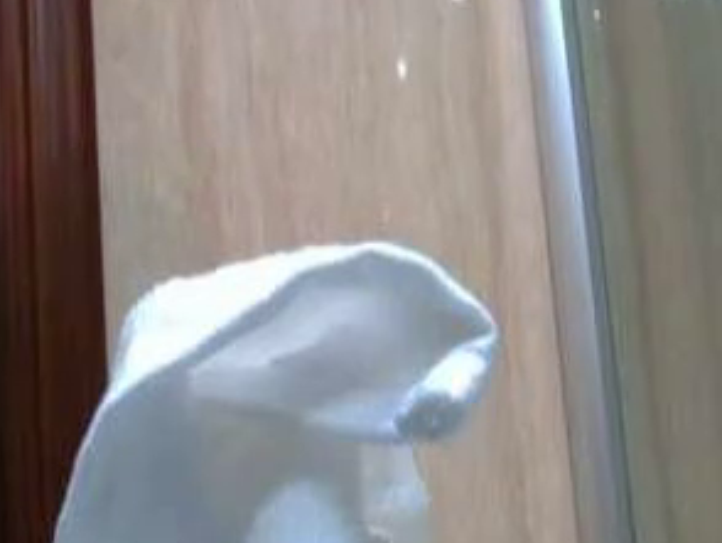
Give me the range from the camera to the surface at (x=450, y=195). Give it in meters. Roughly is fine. Depth: 0.77 meters.
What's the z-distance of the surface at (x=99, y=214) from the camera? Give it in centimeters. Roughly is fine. The camera is 51 centimeters from the surface at (x=99, y=214).
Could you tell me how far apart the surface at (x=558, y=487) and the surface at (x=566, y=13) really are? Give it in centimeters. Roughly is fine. I'd say 37 centimeters.
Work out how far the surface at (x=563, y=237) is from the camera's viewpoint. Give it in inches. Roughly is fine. 33 inches, roughly.
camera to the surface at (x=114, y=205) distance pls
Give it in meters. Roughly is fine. About 0.54 meters.
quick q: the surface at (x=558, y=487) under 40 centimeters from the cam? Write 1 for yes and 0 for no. 0
